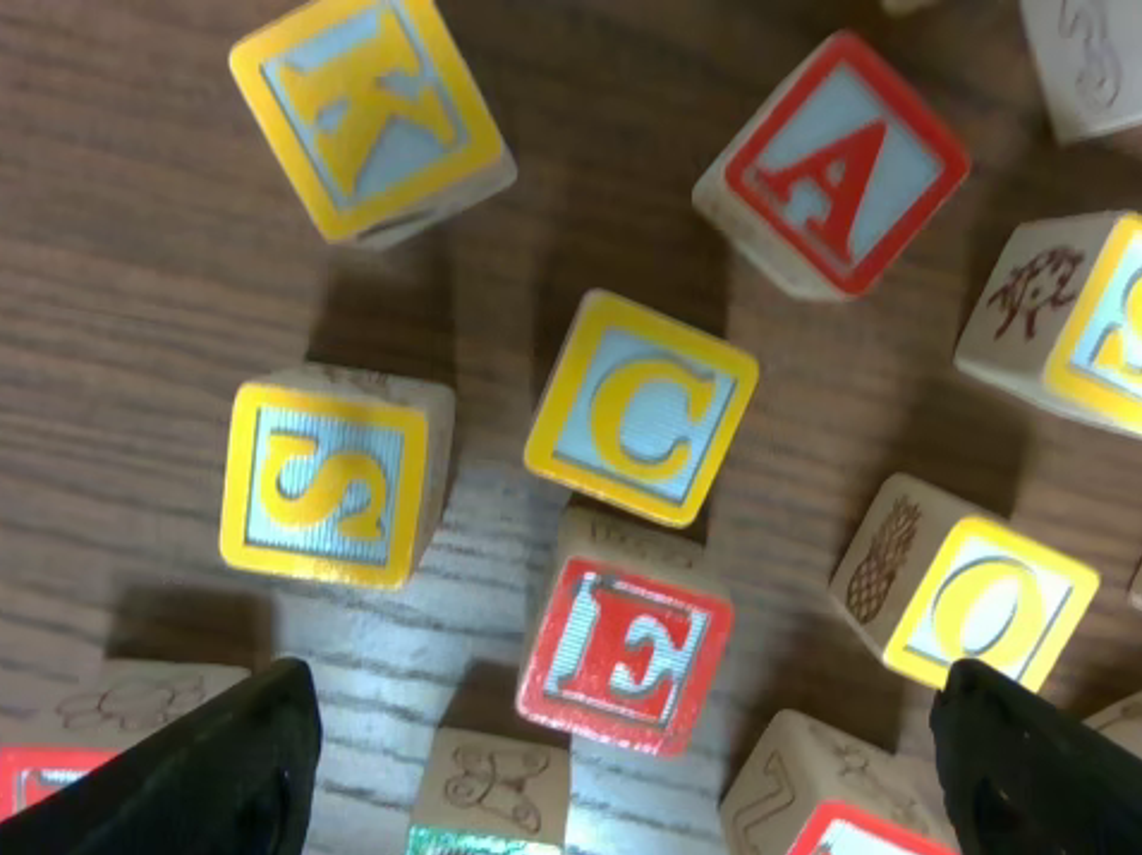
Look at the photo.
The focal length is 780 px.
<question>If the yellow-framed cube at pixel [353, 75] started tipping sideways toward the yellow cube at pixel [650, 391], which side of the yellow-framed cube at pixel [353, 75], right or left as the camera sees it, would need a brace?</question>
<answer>right</answer>
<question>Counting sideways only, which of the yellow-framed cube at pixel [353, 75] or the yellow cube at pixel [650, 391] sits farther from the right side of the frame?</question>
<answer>the yellow-framed cube</answer>
